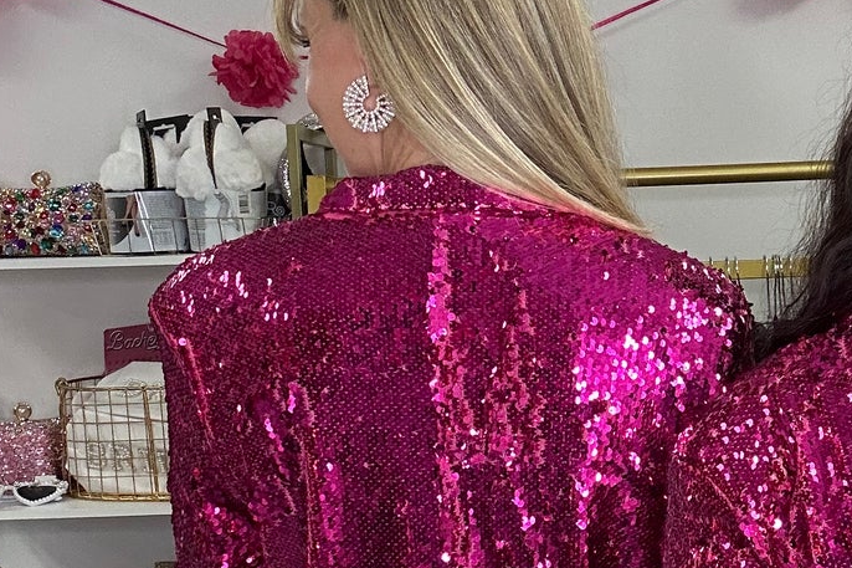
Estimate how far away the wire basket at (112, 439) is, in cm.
229.7
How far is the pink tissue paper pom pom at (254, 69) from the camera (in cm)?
230.3
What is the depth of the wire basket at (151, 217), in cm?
231.1
